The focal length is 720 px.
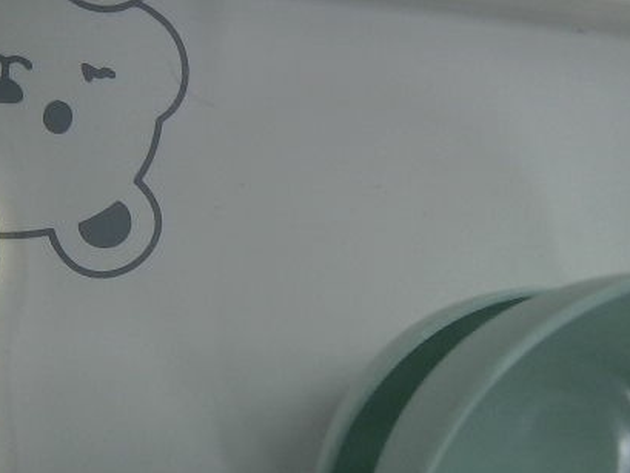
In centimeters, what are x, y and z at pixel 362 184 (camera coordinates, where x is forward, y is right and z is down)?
(24.5, 1.6, -1.8)

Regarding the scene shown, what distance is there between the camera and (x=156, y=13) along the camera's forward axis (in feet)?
0.758

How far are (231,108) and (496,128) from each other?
9.4cm

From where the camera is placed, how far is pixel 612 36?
10.25 inches

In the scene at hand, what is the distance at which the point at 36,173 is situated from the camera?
0.226 m

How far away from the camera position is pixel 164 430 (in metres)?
0.234

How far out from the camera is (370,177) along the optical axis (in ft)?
0.805

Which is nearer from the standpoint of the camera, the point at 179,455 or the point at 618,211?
the point at 179,455

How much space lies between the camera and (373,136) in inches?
9.66

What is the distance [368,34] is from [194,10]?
0.195 feet

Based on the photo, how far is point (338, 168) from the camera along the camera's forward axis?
9.57 inches

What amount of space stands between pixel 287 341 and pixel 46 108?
0.108 meters

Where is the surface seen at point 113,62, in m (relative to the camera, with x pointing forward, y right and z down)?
(0.229, -0.065, -0.056)

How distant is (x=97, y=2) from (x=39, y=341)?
0.358ft

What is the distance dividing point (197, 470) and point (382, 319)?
0.256 ft

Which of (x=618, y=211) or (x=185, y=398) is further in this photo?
(x=618, y=211)

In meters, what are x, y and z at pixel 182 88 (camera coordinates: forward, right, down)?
(0.233, -0.043, -0.048)

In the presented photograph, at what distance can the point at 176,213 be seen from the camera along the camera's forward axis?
0.234 m

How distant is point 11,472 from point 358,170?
14.5 cm

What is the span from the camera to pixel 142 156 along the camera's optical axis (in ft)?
0.760

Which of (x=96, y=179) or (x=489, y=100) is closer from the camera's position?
(x=96, y=179)
